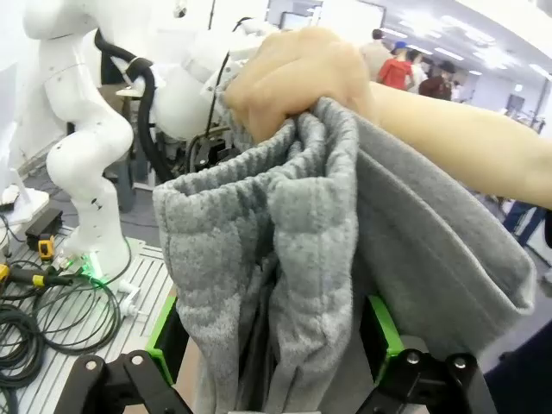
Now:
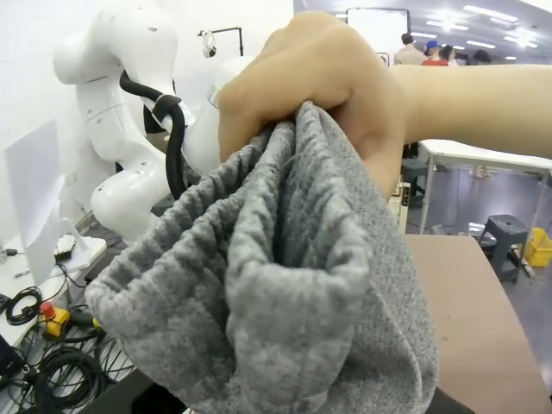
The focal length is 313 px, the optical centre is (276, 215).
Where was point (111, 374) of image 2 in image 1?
[48, 335]
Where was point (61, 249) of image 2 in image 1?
[5, 200]
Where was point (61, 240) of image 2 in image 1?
[6, 190]
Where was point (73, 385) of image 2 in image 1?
[11, 345]
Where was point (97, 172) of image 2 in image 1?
[44, 118]
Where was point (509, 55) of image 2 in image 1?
[475, 70]
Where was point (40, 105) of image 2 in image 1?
[1, 43]
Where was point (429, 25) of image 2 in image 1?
[402, 25]
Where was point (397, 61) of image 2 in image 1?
[361, 54]
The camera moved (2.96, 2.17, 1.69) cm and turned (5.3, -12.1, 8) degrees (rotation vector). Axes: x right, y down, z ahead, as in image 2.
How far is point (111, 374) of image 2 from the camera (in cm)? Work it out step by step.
In image 1: (48, 335)
Lens distortion: too large to triangulate
Estimated depth ≈ 58.5 cm
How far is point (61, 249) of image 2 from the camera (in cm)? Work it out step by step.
In image 1: (5, 200)
Lens distortion: too large to triangulate
Estimated depth ≈ 89.4 cm
